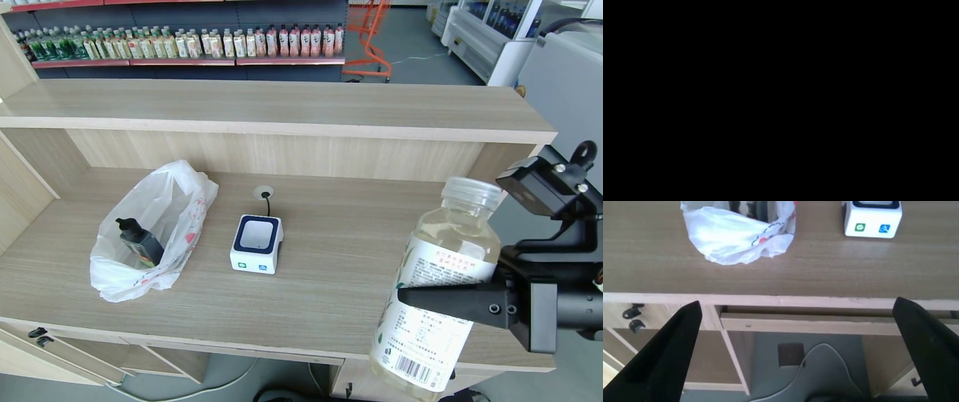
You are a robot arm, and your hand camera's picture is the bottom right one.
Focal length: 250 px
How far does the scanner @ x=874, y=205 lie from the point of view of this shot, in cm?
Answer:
Roughly 46.6 cm.
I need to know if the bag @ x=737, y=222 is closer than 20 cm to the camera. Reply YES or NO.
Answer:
NO
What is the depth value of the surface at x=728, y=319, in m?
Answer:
Depth: 0.506 m.
